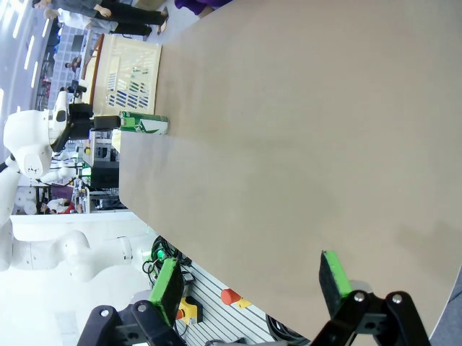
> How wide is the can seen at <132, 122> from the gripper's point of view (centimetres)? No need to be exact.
around 4 centimetres
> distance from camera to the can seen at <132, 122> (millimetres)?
around 570 millimetres
